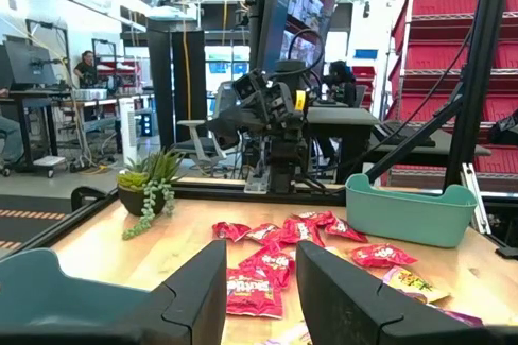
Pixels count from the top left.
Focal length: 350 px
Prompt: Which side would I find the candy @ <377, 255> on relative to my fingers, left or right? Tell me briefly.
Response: Going by the photo, right.

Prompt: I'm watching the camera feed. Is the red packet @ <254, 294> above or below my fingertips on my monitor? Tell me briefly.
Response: In the picture, the red packet @ <254, 294> is below the fingertips.

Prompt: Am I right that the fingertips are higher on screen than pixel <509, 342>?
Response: Yes.

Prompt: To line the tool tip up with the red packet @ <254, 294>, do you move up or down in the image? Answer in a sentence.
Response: Move down in the image.

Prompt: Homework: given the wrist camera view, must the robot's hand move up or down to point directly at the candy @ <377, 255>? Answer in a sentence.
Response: Move down in the image.

